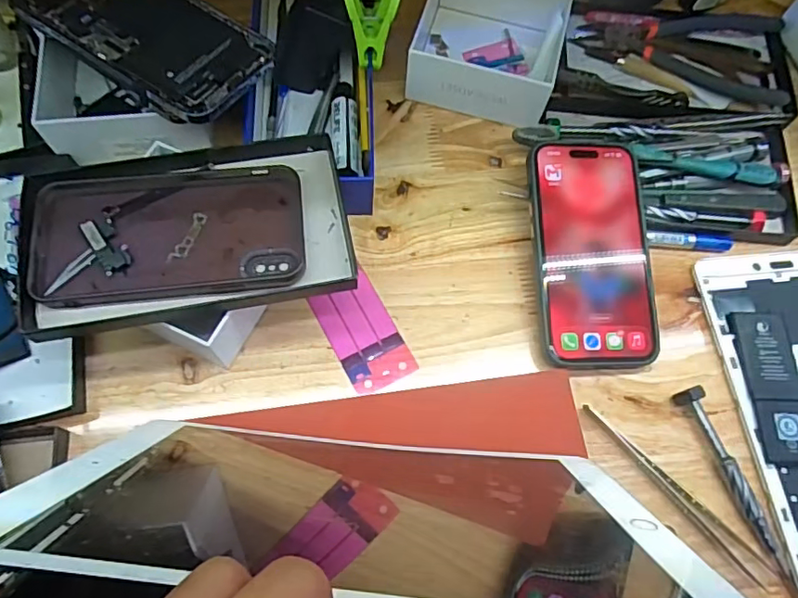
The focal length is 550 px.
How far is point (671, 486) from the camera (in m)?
0.313
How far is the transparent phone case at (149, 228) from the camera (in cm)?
31.1
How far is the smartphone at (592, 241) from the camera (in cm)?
35.2
